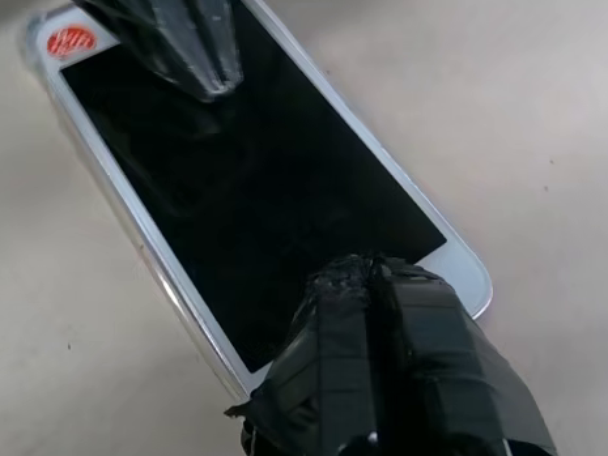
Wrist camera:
Would pixel 102,421 be farther from the viewpoint than pixel 388,81?
No
What is the distance between pixel 497,64 and pixel 229,289, measured point to point? A rough figure will do.
Roughly 9 cm
how far past pixel 230,256 is pixel 497,64, depth-wise
A rough figure will do.
Roughly 3 cm
Guess how far pixel 254,281 is from the lens. A rough figure will do.
Roughly 11 cm
Work out how far pixel 260,203 is from the camera's viewpoint. A rough figure will do.
Roughly 12 cm
What's the as-the-crow-flies distance from pixel 260,203 to pixel 388,81? A rough figure will do.
Roughly 5 cm
